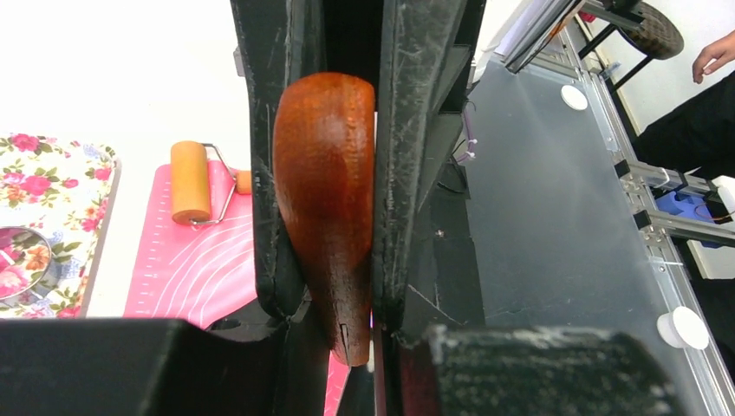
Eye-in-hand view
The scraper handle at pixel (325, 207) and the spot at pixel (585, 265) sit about 66.4 cm from each other.
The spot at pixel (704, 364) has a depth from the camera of 59.2 cm.
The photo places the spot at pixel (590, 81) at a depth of 90.2 cm.
